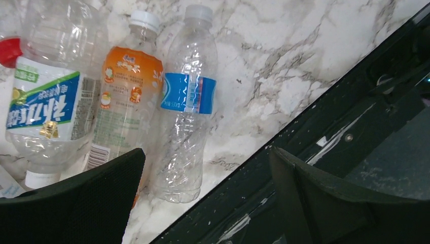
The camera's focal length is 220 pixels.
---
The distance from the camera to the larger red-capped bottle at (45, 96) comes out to 8.1 inches.
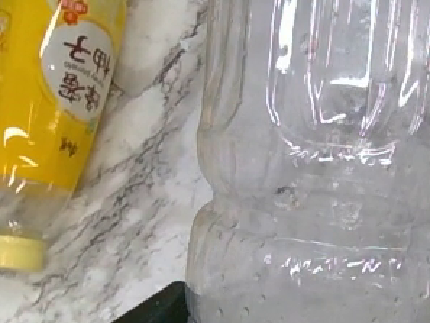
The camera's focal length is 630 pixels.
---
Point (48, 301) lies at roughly 14.6 inches from the camera.
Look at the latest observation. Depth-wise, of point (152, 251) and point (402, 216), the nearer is point (402, 216).
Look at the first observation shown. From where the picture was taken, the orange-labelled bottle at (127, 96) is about 8.6 inches away.
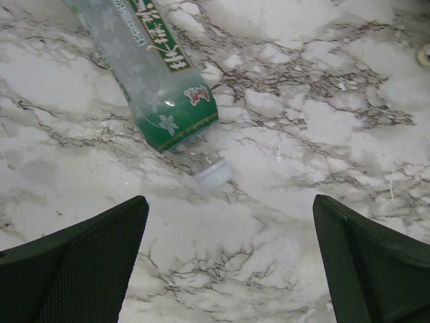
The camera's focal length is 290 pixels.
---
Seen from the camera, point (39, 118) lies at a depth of 10.4 inches.
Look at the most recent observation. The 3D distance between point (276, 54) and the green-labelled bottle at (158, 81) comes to 5.1 inches.
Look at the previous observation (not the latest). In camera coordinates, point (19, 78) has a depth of 14.0 inches.
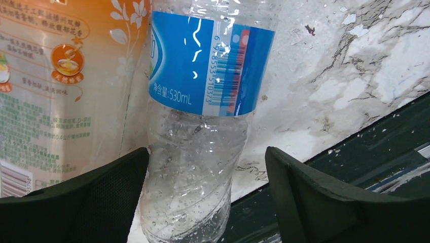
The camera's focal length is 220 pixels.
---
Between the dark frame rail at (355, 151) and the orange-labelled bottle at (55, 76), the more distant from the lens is the dark frame rail.
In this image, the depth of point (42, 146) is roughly 4.0 inches.
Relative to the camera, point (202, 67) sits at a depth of 3.5 inches.
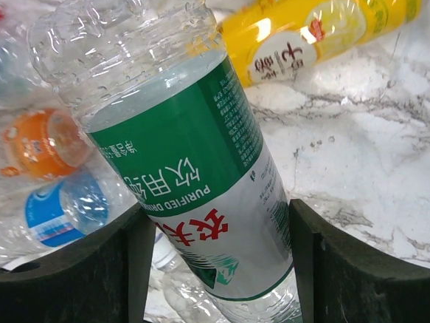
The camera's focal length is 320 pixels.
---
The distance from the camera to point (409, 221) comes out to 12.2 inches.
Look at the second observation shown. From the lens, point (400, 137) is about 4.5 inches away.
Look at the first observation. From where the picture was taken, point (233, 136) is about 12.1 inches away.
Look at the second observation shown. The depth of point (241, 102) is 4.8 inches.
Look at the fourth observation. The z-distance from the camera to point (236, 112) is 4.1 inches.
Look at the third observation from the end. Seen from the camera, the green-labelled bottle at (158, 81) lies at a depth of 8.2 inches.
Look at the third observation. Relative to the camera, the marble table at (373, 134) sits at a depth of 11.2 inches.
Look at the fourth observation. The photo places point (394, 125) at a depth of 7.0 inches.
